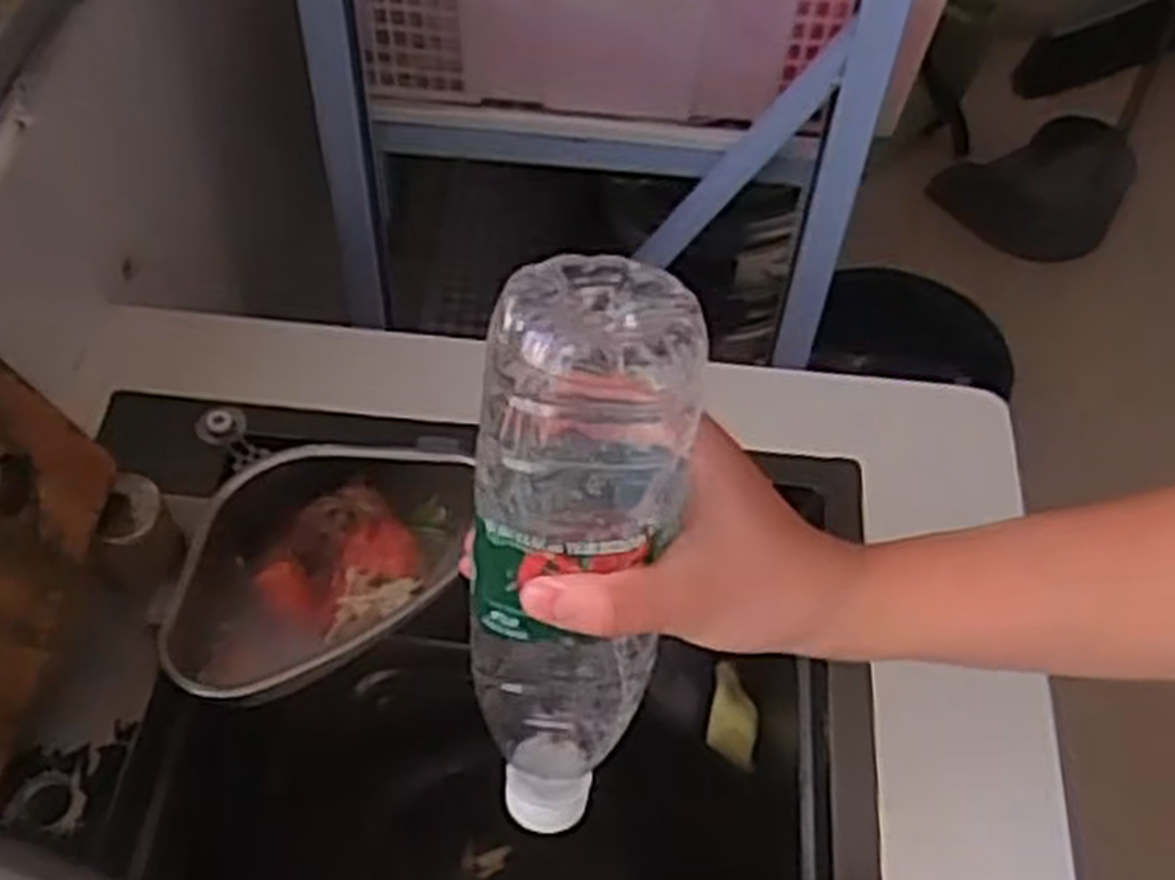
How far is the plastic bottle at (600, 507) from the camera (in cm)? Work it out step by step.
Edge pixels: (607, 255), (549, 834)
Real size ≈ 19.7 cm
Size in the image = √((607 − 549)² + (834 − 255)²) = 582 px
Focal length ≈ 1190 px
Distance = focal length × real size / size in the image = 1190 × 19.7 / 582 = 40.3 cm
